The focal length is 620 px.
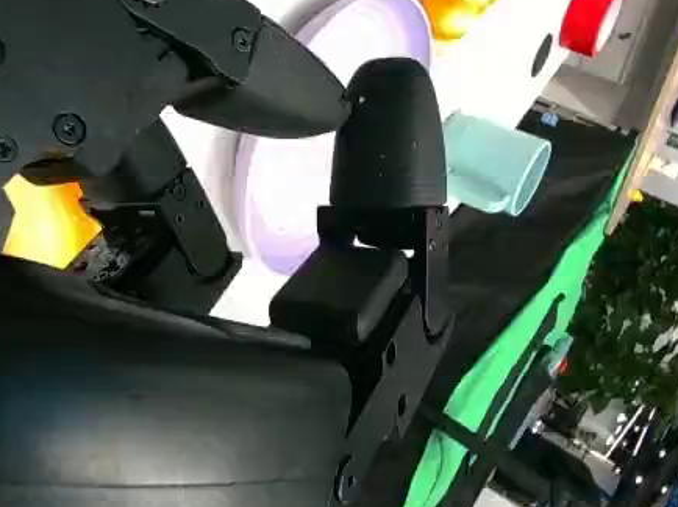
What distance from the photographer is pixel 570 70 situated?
219.3 centimetres

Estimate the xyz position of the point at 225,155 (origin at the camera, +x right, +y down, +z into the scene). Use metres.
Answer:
(-0.061, -0.053, 0.330)

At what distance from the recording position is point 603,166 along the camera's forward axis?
43.22 inches

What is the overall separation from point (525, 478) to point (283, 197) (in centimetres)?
57.9

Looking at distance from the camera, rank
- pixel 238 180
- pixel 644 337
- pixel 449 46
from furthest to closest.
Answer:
pixel 644 337 → pixel 449 46 → pixel 238 180

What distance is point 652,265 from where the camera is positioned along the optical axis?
11.481 feet

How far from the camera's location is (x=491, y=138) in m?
0.58

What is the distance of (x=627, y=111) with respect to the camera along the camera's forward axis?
2.13 meters

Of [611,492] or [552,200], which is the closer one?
[552,200]

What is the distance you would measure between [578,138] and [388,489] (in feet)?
2.37

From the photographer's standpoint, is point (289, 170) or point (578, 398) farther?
point (578, 398)

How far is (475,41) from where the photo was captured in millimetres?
560

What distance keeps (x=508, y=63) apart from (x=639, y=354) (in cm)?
372.0

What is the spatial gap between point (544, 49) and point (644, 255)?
123.26 inches

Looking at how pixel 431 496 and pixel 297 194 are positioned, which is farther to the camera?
pixel 431 496

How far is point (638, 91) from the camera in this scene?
2085 mm

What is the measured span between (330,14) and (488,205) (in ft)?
0.98

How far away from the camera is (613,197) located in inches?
45.34

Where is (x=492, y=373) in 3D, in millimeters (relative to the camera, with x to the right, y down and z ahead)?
(244, 190, 968)

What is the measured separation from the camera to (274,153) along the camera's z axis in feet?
1.20

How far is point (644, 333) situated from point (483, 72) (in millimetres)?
3661

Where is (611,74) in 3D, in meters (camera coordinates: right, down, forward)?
(0.970, -0.641, 2.117)

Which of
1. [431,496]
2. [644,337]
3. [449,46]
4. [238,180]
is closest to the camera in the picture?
[238,180]
